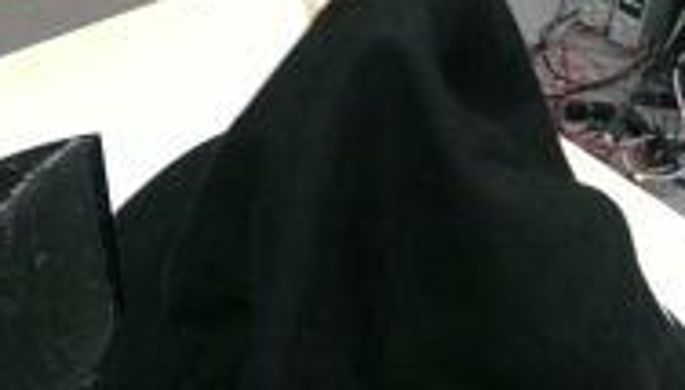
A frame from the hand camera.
Between the surface at (132, 85) and the surface at (632, 78), the one that comes first in depth is the surface at (132, 85).
In camera coordinates, the surface at (617, 100) has a depth of one hundred sixty-six centimetres.
From the look of it, the surface at (442, 311) is eighteen centimetres from the camera.
Of the two, the surface at (668, 23) and the surface at (249, 355), the farther is the surface at (668, 23).
The distance between the lens and the surface at (431, 300) is eighteen centimetres.
distance from the surface at (668, 23) to the surface at (132, 85) is roughly one hundred thirty-nine centimetres
